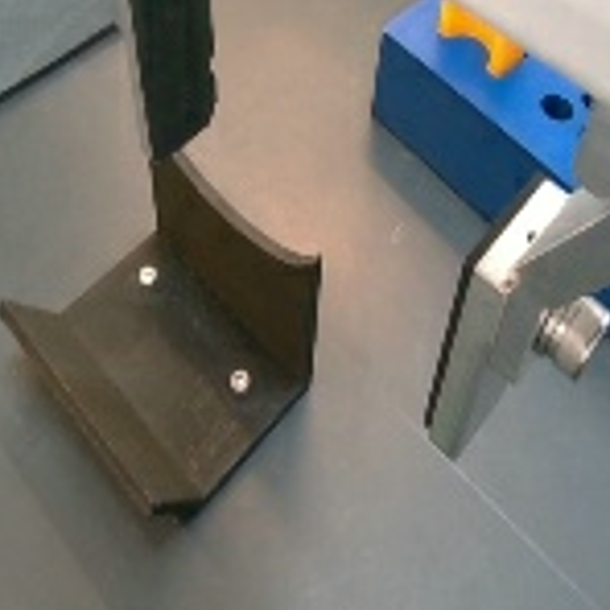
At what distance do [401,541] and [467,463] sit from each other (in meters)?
0.049

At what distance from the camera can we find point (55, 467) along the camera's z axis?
31.0cm

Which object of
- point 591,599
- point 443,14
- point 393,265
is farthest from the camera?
point 443,14

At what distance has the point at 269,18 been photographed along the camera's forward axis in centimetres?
50.6

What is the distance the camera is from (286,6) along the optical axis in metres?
0.516

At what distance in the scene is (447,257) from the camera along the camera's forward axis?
15.55 inches

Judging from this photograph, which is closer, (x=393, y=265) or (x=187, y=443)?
(x=187, y=443)

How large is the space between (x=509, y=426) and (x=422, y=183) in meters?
0.141

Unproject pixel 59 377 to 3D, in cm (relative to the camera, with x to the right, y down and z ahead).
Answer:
(-11.4, 2.5, 29.3)

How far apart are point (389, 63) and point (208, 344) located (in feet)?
0.617

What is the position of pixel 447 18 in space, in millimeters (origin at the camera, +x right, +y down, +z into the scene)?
(88, -133, 416)

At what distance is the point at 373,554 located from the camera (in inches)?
11.76

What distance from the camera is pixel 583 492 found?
1.057 ft

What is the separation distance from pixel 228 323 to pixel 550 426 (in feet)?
0.574

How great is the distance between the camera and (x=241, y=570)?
29.1 cm

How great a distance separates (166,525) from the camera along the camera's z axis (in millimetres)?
299

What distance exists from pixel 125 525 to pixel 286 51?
0.298 metres

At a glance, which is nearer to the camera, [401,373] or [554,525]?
[554,525]

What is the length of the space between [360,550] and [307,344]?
79 mm

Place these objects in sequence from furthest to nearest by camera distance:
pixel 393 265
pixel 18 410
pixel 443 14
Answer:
pixel 443 14 > pixel 393 265 > pixel 18 410

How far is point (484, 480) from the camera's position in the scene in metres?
0.322

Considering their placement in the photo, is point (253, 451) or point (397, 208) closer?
point (253, 451)

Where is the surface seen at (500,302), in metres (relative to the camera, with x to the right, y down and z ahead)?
(0.032, 0.000, 0.108)
